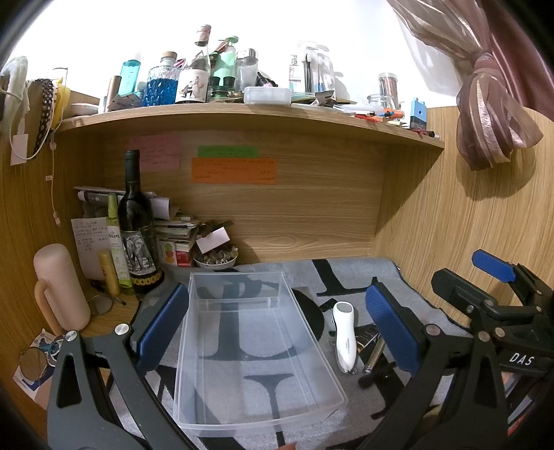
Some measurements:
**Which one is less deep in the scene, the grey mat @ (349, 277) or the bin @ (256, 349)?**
the bin

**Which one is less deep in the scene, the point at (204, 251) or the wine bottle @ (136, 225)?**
the wine bottle @ (136, 225)

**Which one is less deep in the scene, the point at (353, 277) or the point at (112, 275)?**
the point at (112, 275)

